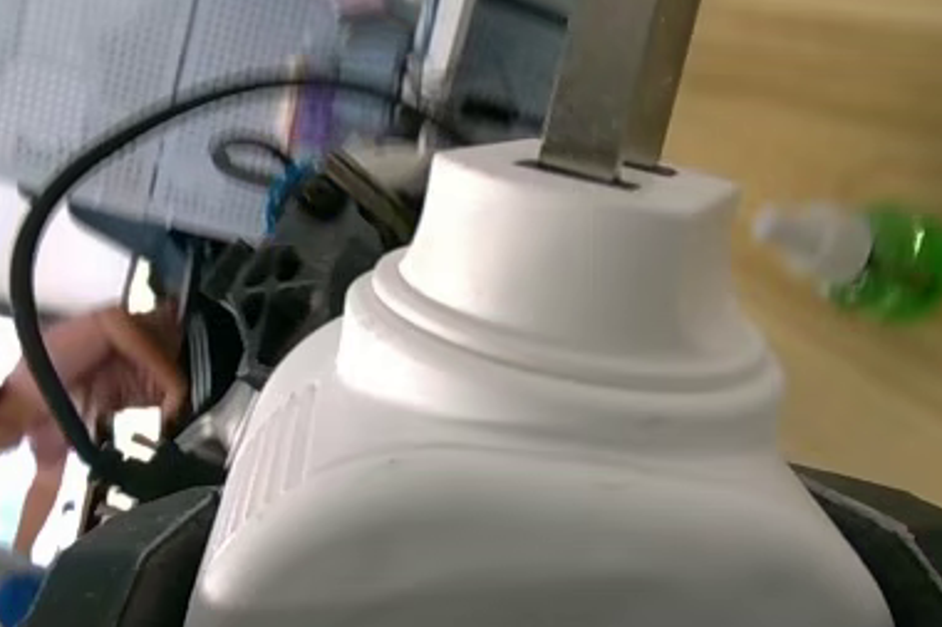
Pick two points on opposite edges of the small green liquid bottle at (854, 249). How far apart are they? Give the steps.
Actual span ≈ 4.6 cm
Endpoints: (836, 302), (871, 204)
Apparent span = √((871 − 836)² + (302 − 204)²) = 104 px
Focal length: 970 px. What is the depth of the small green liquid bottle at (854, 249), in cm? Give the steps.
Distance = focal length × actual span / apparent span = 970 × 4.6 / 104 = 42.9 cm
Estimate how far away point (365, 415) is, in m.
0.075
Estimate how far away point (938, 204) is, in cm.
40.1
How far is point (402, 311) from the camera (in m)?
0.076
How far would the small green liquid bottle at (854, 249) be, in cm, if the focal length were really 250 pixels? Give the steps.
Distance = focal length × actual span / apparent span = 250 × 4.6 / 104 = 11.1 cm
